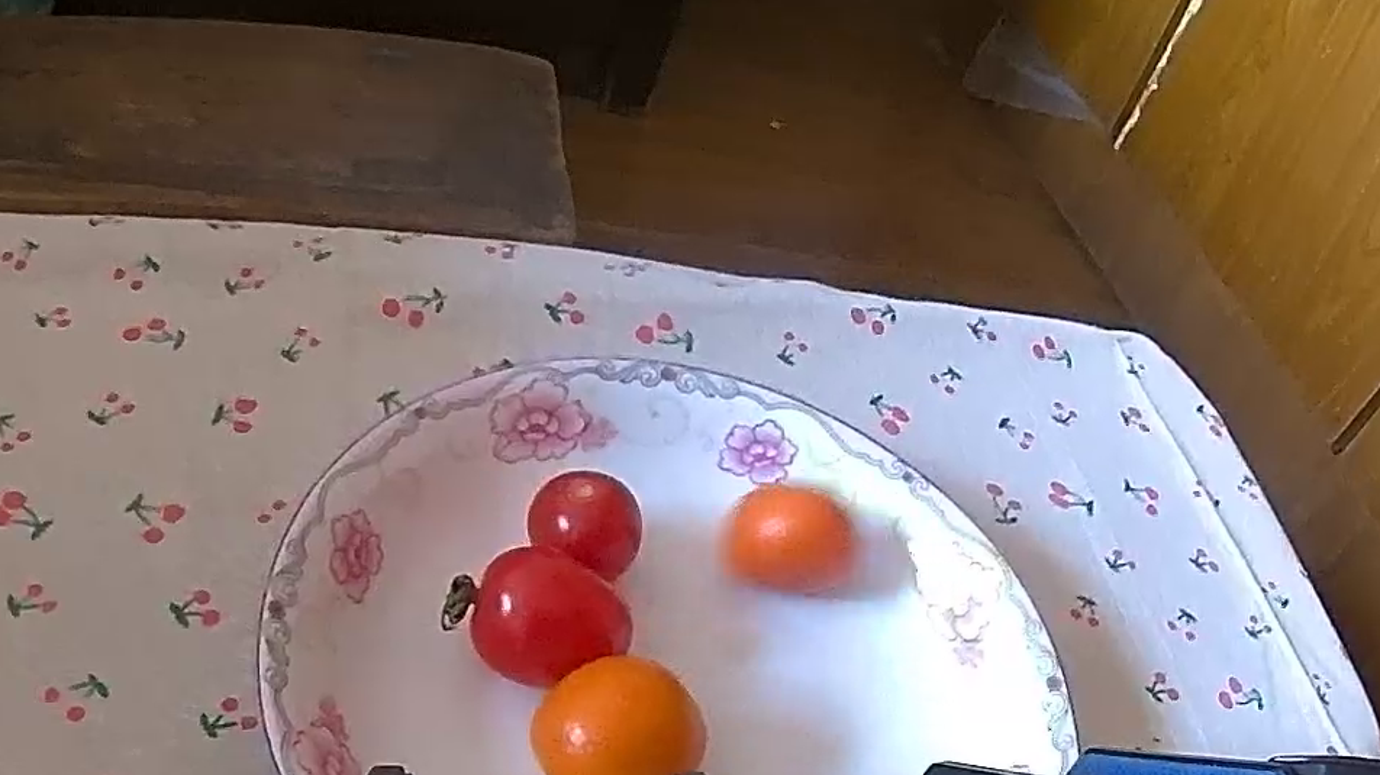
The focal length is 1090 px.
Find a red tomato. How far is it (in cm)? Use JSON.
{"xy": [586, 517], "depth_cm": 25.1}
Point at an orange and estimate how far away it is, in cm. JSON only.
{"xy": [618, 727], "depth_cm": 21.3}
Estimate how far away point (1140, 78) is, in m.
0.878
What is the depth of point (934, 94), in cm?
114.7
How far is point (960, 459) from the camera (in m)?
0.339
